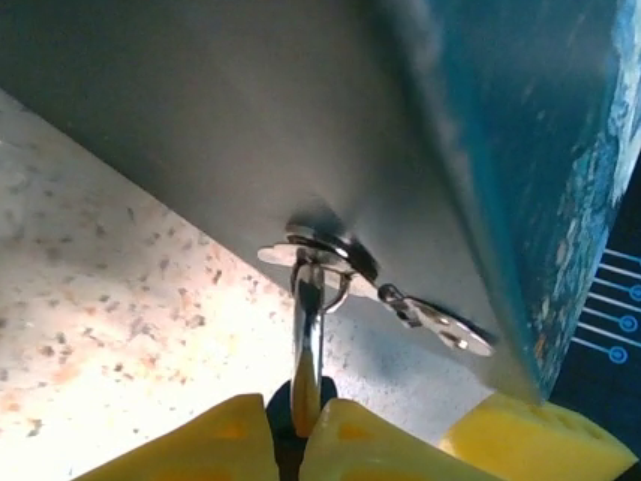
- Length of the straight line joining the surface at column 229, row 279 and the surface at column 273, row 50?
- 0.108 m
- Could you estimate how far the surface at column 108, row 246 is from the camera?
- 0.111 m
- What's the distance to the surface at column 229, row 279 from the camera position?
- 0.149 m
- How far is the surface at column 207, row 402 from where the picture was taken?
- 0.157 m
- How far into the scene is the surface at column 228, row 330, counting from the camera?
- 0.155 m
- From the surface at column 228, row 330, how far is the surface at column 587, row 457?
- 0.118 m
- Find the real distance, not the image one, between the surface at column 108, row 246 and the surface at column 207, row 402.
- 0.063 m
- Estimate depth: the surface at column 623, row 225.
- 0.702 m
